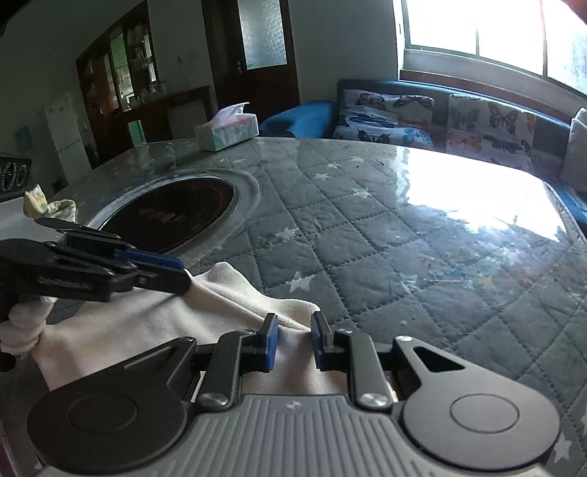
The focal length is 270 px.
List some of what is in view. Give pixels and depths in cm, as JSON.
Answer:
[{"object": "quilted tabletop", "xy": [403, 257], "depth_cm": 23.8}]

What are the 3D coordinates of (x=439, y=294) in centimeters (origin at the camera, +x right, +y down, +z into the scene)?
(11.8, 3.3, 19.8)

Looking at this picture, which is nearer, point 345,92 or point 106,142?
point 345,92

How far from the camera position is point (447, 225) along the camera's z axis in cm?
26.8

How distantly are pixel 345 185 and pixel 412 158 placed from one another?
17.2 centimetres

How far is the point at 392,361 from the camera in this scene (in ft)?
0.271

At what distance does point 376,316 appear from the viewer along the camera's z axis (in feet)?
0.626

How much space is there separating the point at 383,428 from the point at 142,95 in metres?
3.031

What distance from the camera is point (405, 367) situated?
0.072 meters

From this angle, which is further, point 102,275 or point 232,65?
point 232,65

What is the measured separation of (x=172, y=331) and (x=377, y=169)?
0.363 meters

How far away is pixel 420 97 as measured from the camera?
1.380 metres

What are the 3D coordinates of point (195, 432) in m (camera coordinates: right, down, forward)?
(-0.020, 0.036, 0.043)

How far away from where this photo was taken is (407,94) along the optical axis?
4.763ft

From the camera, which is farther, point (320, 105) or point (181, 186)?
point (320, 105)

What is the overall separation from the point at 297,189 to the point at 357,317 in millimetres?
221

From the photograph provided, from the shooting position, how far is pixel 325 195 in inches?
13.51

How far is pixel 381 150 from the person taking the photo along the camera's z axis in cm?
46.3
